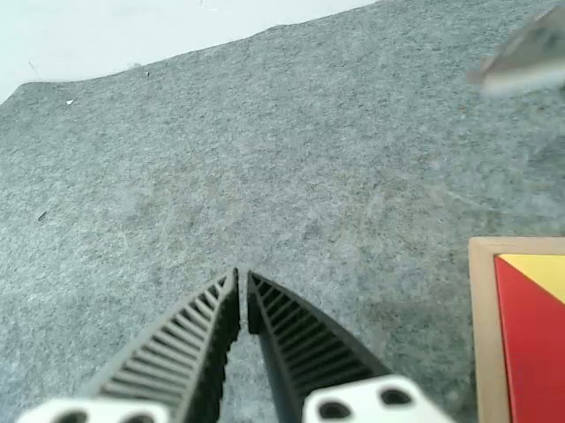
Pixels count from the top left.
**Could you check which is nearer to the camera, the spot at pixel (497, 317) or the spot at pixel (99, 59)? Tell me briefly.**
Looks like the spot at pixel (497, 317).

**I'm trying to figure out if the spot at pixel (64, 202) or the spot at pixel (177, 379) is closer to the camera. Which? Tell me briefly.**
the spot at pixel (177, 379)

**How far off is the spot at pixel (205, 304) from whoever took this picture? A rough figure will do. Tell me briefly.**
11 centimetres from the camera.

